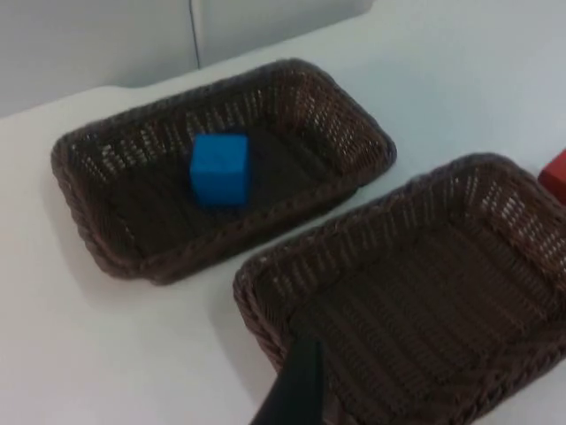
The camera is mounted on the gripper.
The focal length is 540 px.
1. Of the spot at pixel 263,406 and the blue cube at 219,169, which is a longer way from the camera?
the blue cube at 219,169
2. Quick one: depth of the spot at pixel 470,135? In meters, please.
0.634 m
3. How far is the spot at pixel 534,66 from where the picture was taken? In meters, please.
0.716 m
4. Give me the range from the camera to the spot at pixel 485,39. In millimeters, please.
754 mm
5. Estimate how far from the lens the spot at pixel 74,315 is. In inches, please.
18.9 in
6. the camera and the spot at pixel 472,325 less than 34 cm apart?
no
